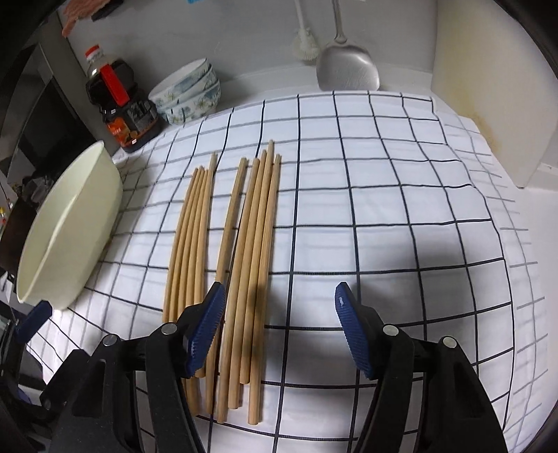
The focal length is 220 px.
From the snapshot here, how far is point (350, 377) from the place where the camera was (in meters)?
0.107

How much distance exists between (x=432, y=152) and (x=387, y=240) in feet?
0.446

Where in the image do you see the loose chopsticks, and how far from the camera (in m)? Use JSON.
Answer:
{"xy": [230, 244], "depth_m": 0.173}

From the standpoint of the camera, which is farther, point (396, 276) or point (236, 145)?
point (236, 145)

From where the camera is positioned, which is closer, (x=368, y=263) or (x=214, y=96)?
(x=368, y=263)

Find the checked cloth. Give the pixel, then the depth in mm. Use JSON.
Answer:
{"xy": [400, 216], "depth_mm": 154}

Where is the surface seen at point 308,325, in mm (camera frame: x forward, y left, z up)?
(131, -18, -57)

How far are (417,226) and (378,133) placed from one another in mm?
128

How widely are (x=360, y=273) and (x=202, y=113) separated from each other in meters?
0.323

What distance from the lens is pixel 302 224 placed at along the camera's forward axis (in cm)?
17.0

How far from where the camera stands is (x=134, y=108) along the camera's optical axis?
27.1cm

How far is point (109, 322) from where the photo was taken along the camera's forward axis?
15.4 cm

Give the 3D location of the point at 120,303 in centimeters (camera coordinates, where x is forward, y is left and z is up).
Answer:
(16.4, 16.1, -6.6)

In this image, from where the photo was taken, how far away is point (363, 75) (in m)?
0.224

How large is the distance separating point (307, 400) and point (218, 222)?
159 millimetres

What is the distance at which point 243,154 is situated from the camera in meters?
0.231

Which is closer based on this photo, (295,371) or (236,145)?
(295,371)

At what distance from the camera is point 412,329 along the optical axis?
113 millimetres

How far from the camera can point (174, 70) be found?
0.944ft
